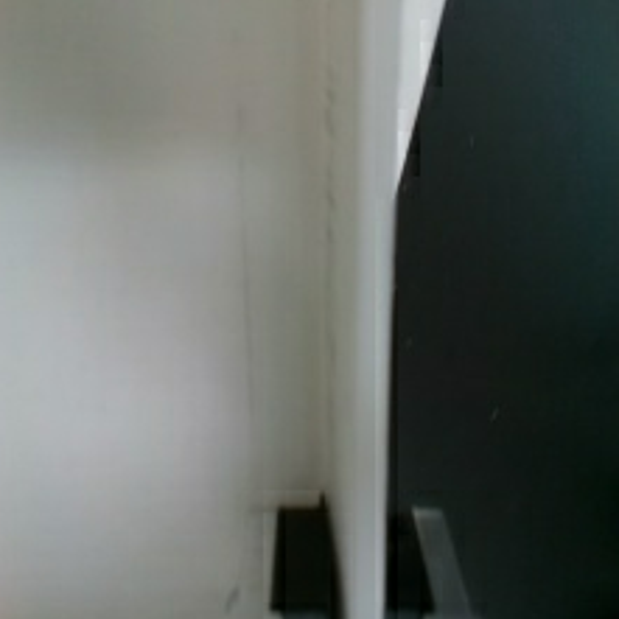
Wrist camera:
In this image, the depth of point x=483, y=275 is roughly 252 millimeters.
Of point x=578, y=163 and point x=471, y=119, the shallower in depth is point x=471, y=119.
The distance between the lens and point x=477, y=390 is 266 millimeters.
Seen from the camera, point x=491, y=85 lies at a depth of 233 millimeters.
